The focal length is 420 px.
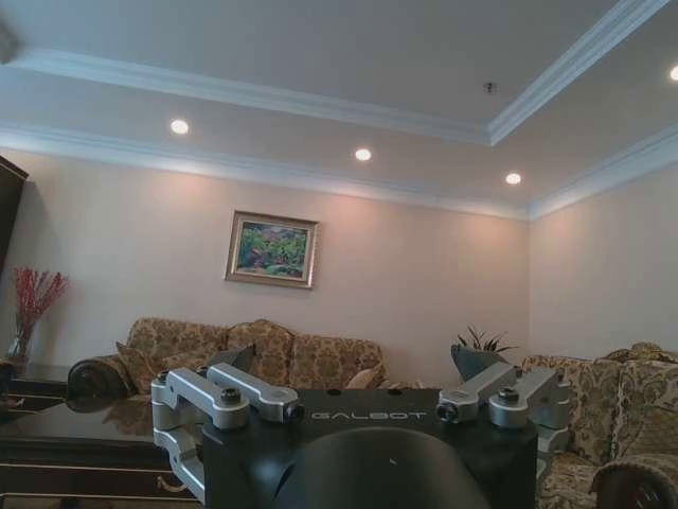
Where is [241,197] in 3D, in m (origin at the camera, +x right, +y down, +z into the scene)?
(-0.817, -0.524, 3.638)

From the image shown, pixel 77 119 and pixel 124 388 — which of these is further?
pixel 77 119

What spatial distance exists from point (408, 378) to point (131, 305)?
2353mm

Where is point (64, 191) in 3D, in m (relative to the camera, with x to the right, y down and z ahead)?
(-2.231, -0.545, 3.391)

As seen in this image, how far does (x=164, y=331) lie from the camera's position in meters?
3.076

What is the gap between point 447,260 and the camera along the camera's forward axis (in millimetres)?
3855

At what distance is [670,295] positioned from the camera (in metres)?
2.553

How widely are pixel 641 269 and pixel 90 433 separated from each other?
3278mm

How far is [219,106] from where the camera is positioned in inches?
111.93

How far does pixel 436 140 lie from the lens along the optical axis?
305.4 cm

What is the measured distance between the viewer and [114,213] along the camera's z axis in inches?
135.01

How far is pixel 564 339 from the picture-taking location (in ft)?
11.139

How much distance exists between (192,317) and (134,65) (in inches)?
74.32

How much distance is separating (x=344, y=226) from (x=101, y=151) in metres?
2.186

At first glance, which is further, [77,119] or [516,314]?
[516,314]

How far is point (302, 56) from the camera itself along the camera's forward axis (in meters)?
2.440

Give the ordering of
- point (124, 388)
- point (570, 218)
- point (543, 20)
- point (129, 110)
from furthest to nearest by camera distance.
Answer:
point (570, 218) > point (129, 110) > point (124, 388) > point (543, 20)

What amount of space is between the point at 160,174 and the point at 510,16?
9.384ft

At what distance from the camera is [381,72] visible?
2.520 metres

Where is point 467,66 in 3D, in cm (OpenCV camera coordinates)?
(77.3, -110.7, 238.2)

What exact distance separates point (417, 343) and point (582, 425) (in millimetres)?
1680

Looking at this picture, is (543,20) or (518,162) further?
(518,162)

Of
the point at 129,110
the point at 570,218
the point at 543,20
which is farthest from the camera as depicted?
the point at 570,218
